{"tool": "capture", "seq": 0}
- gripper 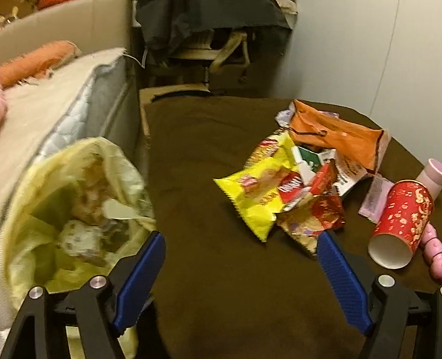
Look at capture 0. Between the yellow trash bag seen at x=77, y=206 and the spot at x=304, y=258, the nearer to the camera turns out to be the spot at x=304, y=258.
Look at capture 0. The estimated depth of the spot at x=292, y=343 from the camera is 14.0 centimetres.
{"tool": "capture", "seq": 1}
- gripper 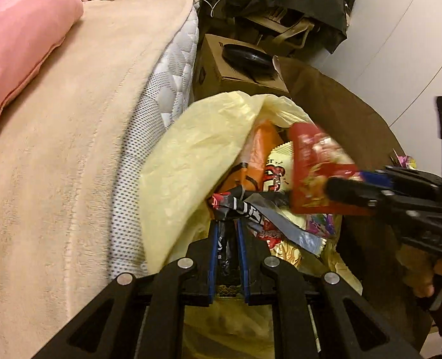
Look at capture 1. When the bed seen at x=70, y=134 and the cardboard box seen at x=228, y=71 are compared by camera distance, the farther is the cardboard box.
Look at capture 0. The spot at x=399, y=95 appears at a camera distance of 57.7 centimetres.
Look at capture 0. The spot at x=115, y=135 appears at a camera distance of 82.5 centimetres.
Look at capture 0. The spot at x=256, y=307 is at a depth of 16.4 centimetres.
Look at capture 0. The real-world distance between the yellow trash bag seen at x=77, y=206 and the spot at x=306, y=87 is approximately 124.2 centimetres.
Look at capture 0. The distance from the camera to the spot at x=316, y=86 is 106.7 centimetres.
